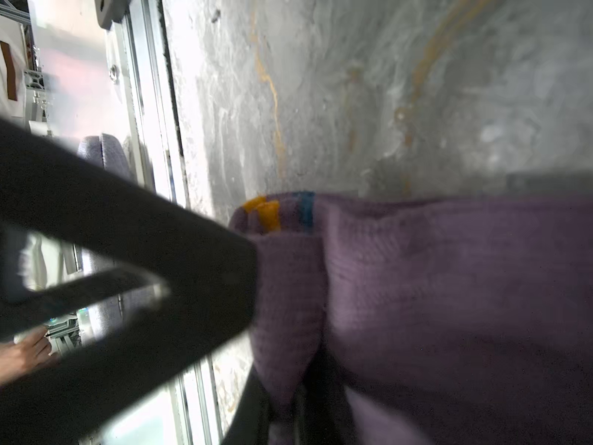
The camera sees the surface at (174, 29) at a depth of 131mm.
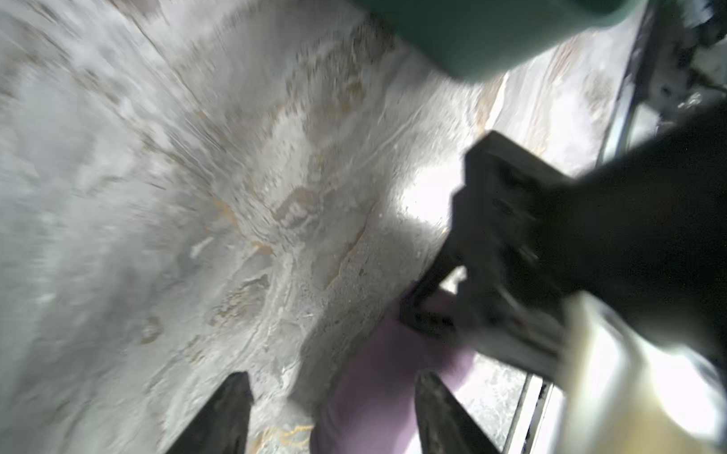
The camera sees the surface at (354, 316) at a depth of 200mm.
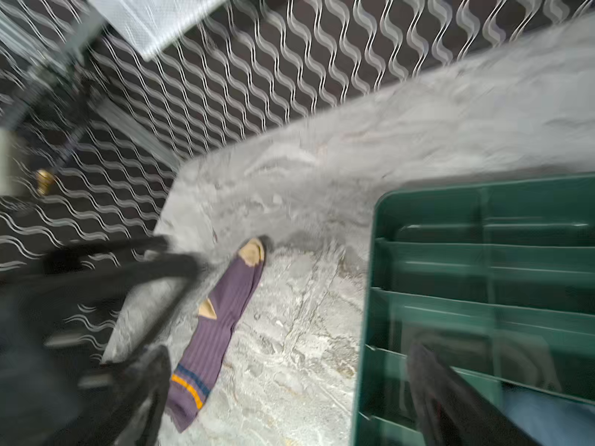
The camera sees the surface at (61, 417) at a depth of 96mm.
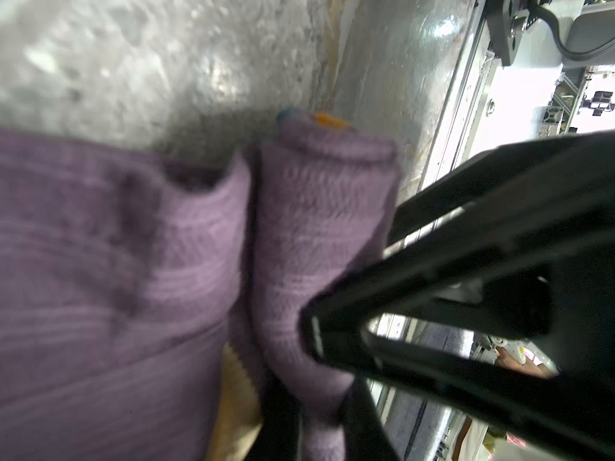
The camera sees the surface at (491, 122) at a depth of 208mm.
